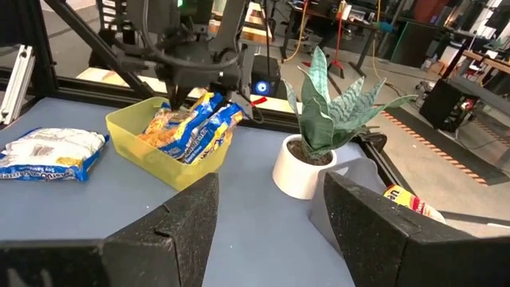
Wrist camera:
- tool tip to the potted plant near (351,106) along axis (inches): 12.0
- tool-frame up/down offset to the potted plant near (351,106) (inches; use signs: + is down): 1.2
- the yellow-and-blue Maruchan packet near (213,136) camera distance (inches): 14.5
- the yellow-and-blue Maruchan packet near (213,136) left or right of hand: left
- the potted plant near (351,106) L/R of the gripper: right
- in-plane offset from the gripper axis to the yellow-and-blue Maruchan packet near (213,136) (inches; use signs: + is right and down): (-2.6, 2.5)
